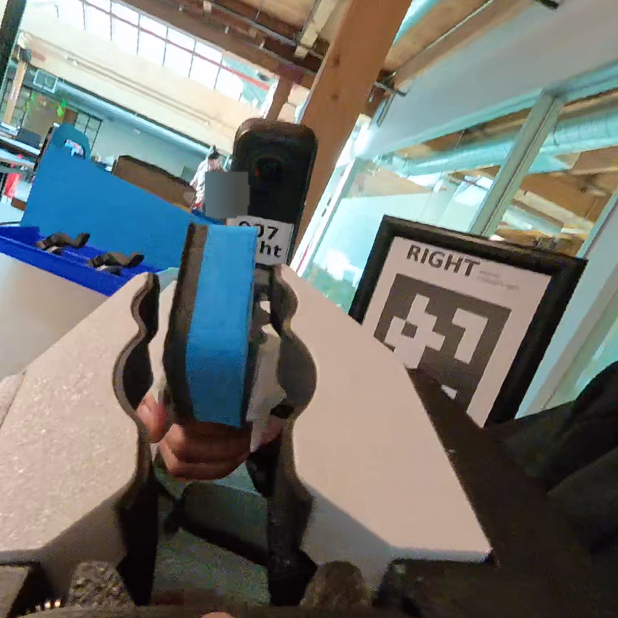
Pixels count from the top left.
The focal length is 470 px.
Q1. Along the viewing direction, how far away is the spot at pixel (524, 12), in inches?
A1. 147.0

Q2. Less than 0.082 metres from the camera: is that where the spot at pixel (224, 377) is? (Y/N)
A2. N

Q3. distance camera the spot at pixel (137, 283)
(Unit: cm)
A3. 11.5

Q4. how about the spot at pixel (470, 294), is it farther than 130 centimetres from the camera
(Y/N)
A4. N

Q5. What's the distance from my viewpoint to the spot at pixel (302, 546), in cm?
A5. 7.4

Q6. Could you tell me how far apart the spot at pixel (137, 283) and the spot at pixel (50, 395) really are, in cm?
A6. 4.2

